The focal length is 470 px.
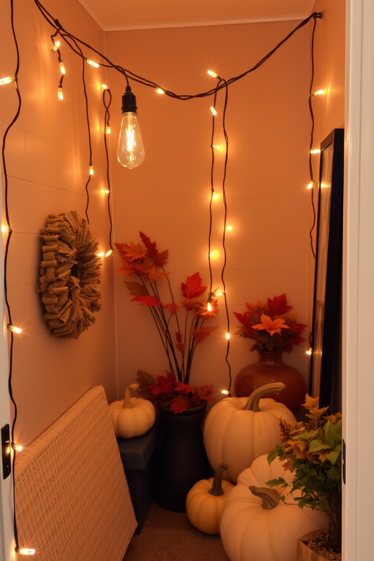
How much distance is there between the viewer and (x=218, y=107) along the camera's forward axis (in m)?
2.56

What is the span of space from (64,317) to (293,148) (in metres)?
1.52

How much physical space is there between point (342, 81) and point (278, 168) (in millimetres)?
787

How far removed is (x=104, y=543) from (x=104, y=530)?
0.14 feet

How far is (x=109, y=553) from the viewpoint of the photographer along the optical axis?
1887 mm

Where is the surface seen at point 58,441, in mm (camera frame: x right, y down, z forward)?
(-476, 596, 1751)

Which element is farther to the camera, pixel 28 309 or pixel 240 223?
pixel 240 223

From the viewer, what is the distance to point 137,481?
2.25m

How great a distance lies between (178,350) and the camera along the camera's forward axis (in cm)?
264

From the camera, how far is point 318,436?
1.34 m

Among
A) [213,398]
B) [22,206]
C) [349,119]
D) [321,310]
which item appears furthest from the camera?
[213,398]

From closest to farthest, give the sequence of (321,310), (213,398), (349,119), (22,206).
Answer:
(349,119), (22,206), (321,310), (213,398)

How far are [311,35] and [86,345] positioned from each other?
6.34 ft

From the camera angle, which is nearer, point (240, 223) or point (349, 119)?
point (349, 119)

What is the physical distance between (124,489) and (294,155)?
186 cm

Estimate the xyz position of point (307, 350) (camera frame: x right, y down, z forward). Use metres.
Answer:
(0.65, 0.38, 2.56)

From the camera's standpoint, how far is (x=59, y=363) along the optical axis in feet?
6.38

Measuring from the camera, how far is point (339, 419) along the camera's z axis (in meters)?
1.44

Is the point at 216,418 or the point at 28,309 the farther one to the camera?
the point at 216,418

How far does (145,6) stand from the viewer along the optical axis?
2340 mm

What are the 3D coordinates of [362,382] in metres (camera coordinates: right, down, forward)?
(0.33, 0.19, 0.88)

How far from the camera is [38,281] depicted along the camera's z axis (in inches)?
69.2

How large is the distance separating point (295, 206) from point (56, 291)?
1.41 meters
